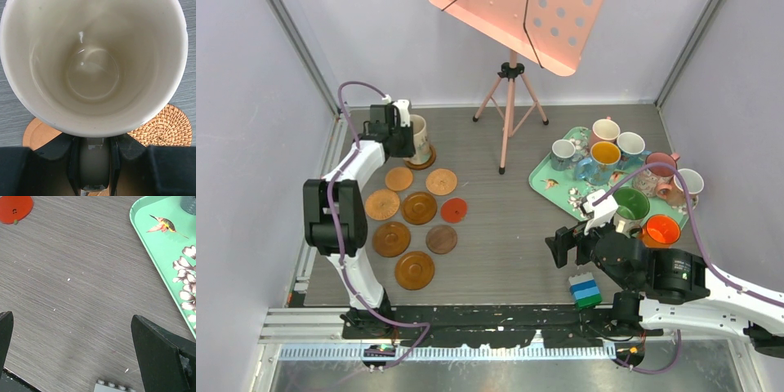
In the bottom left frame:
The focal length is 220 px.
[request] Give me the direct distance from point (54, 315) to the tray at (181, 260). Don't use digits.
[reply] Two hundred forty-nine millimetres
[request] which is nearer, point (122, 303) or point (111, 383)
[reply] Point (111, 383)
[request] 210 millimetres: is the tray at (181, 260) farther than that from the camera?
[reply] Yes
